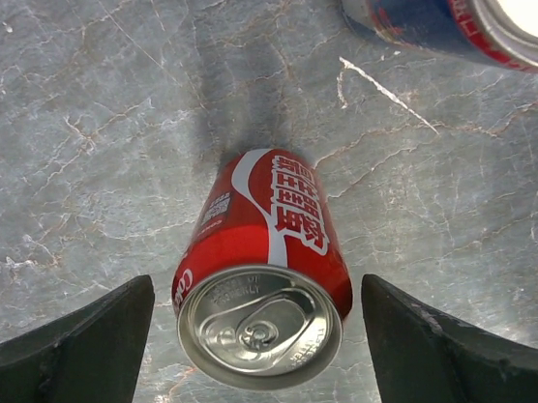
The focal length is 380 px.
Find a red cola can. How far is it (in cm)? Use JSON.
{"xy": [265, 243], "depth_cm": 11.6}
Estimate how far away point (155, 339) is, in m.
0.281
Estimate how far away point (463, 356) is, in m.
0.074
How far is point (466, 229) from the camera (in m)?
0.229
